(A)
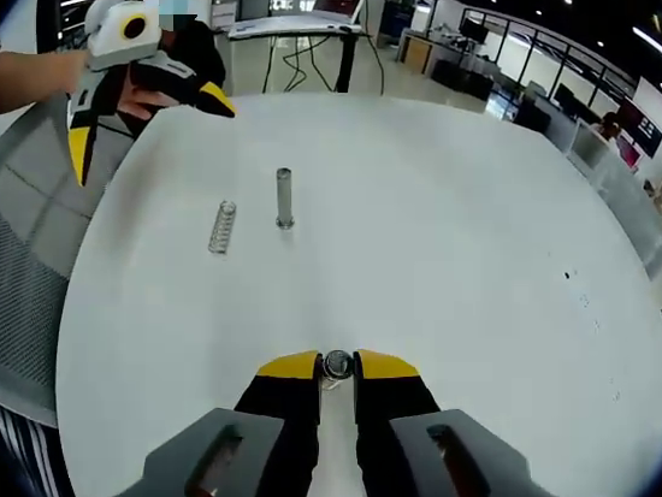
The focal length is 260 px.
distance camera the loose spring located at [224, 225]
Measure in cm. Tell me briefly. Estimated at 21.6 centimetres.
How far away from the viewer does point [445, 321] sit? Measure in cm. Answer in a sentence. The camera is 18.5 centimetres from point [445, 321].
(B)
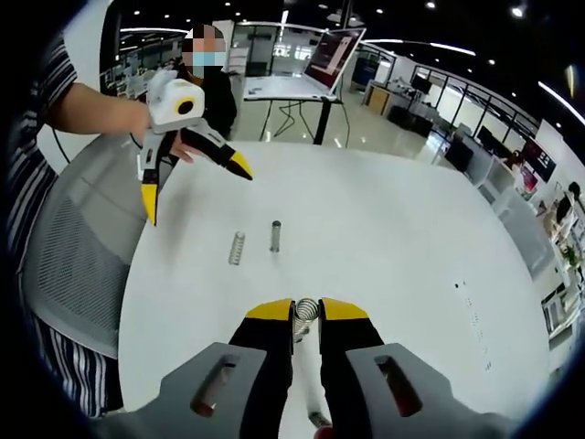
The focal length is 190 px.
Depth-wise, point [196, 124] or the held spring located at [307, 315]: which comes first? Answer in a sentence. That would be the held spring located at [307, 315].
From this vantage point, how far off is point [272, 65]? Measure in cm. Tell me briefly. Looks like 383.5 centimetres.
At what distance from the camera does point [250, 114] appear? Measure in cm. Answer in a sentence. Point [250, 114] sits about 279.4 centimetres away.
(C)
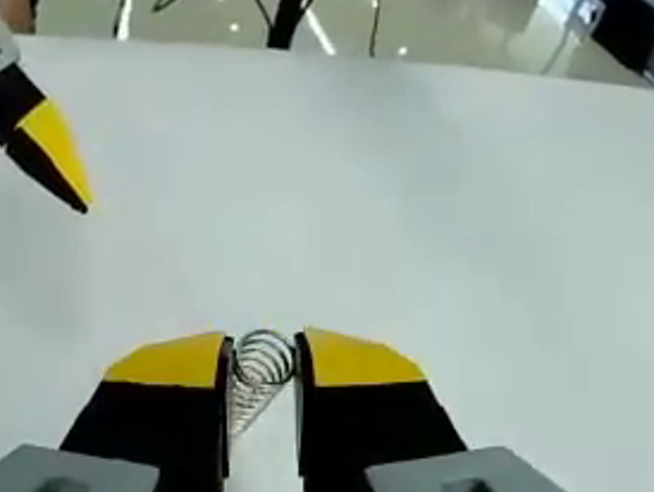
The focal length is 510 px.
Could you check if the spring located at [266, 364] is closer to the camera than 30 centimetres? yes
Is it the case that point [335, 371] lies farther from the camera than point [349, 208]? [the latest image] no
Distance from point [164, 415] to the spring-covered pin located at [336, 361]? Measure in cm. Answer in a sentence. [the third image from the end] That's roughly 12.7 centimetres.
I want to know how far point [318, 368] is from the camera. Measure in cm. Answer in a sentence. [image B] It's roughly 17.8 centimetres from the lens.
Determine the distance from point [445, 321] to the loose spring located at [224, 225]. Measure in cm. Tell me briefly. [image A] Straight line: 20.7 centimetres.
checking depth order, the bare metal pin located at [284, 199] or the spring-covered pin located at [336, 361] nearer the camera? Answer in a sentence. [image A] I'd say the spring-covered pin.
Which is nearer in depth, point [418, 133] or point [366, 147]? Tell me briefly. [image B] Point [366, 147], I think.
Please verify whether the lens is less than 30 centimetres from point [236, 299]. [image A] yes
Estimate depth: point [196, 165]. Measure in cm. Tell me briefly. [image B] 41.3 centimetres or so.
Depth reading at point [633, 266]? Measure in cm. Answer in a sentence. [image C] Point [633, 266] sits about 40.6 centimetres away.
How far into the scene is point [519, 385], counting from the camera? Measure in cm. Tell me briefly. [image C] Roughly 29.0 centimetres from the viewpoint.
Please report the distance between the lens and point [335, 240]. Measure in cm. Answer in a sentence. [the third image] It's roughly 32.6 centimetres from the lens.
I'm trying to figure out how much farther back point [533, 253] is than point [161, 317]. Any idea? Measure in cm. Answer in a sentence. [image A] My estimate is 8.8 centimetres.
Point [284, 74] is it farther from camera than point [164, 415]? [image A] yes
